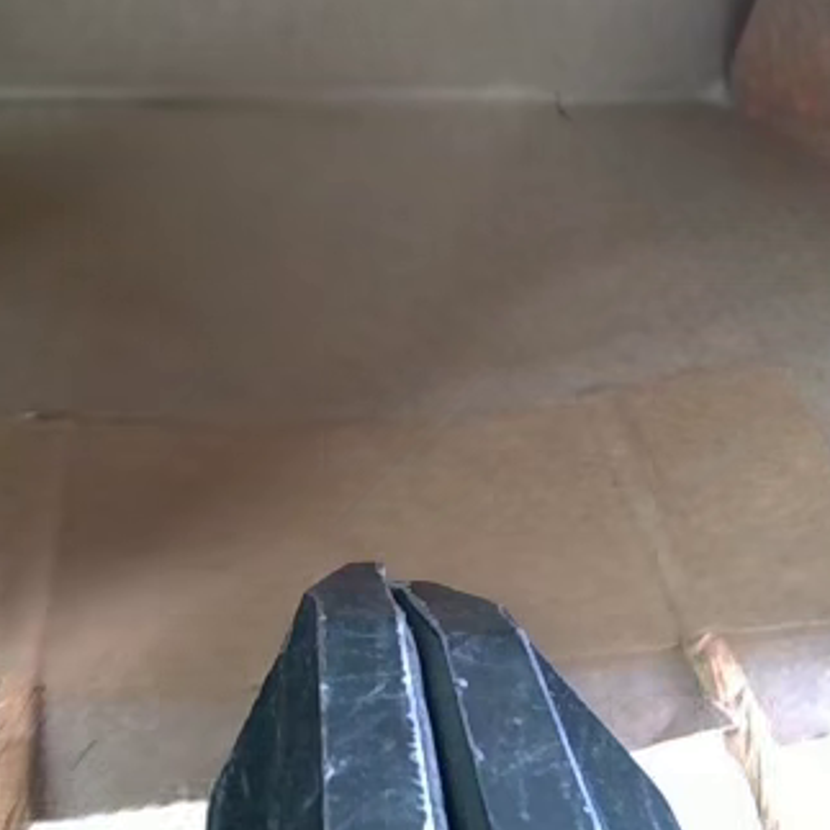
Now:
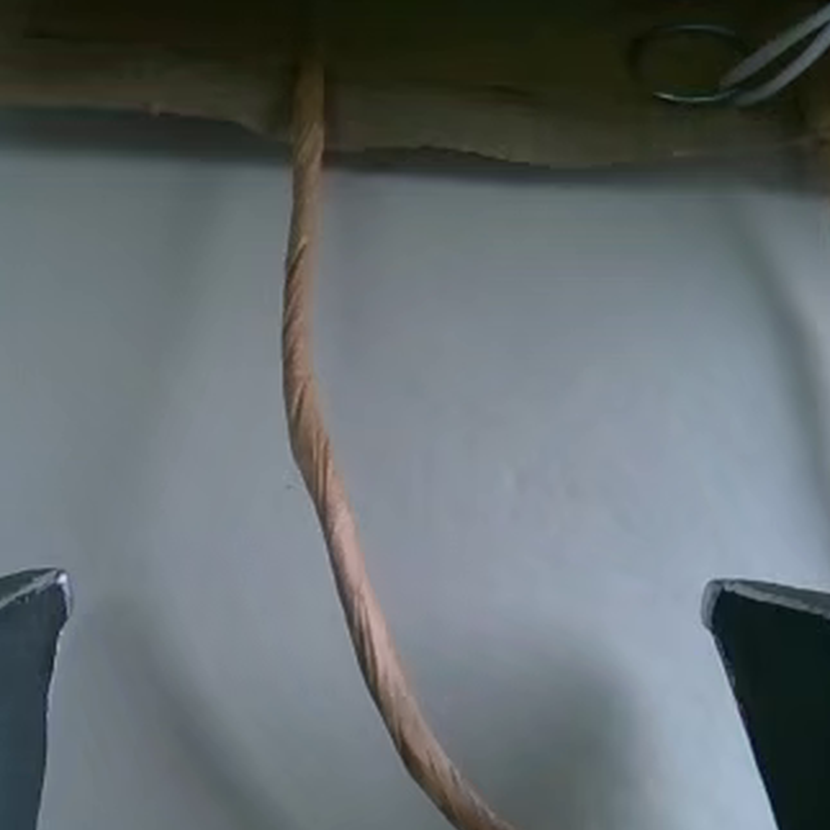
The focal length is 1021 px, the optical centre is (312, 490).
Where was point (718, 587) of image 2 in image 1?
out of view
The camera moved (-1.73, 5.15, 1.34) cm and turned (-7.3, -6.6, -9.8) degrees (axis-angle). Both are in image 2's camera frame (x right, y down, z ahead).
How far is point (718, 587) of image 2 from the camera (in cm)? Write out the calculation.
Match in image 1: out of view, so can't triangulate
Depth by eye ≈ 10.1 cm
